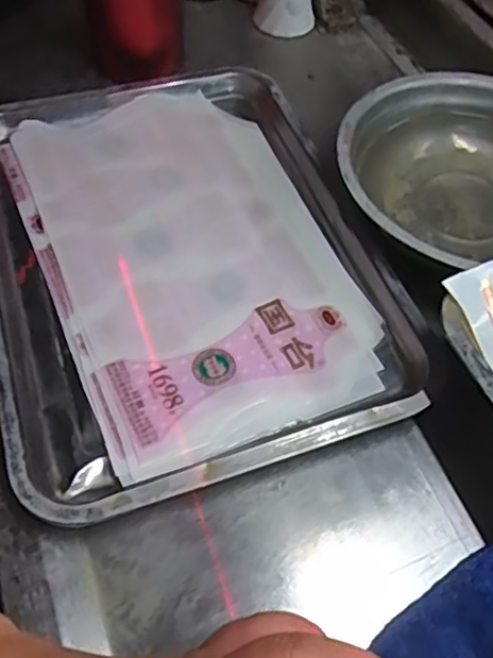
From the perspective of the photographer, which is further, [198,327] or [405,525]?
[198,327]

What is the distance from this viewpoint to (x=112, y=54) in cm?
63.7

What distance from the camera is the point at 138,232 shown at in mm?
476

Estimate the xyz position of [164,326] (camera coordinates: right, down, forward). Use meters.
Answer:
(-0.053, -0.002, 0.430)

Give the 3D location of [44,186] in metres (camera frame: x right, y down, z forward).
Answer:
(-0.152, -0.107, 0.500)

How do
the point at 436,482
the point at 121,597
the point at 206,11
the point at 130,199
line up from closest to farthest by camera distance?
the point at 121,597, the point at 436,482, the point at 130,199, the point at 206,11

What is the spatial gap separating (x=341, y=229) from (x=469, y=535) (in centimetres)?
22.1

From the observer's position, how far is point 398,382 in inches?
16.16

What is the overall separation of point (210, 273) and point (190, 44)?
0.316 metres

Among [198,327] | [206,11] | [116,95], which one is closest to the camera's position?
[198,327]

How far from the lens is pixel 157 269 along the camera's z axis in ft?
1.509

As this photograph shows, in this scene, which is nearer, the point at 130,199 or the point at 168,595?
the point at 168,595

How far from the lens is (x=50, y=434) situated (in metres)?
0.391

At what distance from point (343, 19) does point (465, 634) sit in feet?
1.796

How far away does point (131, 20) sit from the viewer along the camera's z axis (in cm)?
60.6

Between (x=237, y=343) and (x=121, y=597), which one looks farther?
(x=237, y=343)

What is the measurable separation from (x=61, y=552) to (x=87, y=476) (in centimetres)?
3.9

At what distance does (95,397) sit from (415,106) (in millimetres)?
330

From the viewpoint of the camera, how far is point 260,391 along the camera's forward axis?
0.404m

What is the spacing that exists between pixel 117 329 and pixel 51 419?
69 millimetres

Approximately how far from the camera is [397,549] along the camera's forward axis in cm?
36.4

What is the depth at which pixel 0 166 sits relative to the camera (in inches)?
19.98

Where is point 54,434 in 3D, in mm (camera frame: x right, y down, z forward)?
(-110, 60, 391)
